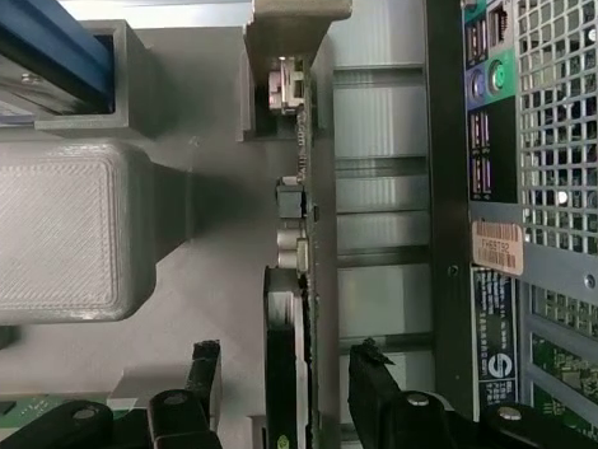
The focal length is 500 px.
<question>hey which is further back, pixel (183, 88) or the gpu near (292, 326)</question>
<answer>Pixel (183, 88) sits farther back.</answer>
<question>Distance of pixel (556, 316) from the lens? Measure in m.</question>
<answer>The depth is 0.193 m.</answer>
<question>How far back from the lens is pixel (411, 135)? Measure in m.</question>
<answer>Estimated at 0.225 m.</answer>
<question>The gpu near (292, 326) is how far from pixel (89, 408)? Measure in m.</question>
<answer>My estimate is 0.062 m.</answer>
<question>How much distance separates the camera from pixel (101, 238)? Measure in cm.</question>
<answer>Looks like 7.3 cm.</answer>
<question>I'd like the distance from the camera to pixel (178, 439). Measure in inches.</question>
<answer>Estimated at 3.5 in.</answer>
